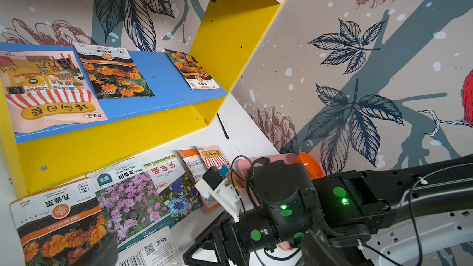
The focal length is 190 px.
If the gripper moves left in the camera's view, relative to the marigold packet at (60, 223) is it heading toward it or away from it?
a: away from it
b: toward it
b

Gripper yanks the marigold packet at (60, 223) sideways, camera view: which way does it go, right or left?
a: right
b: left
a

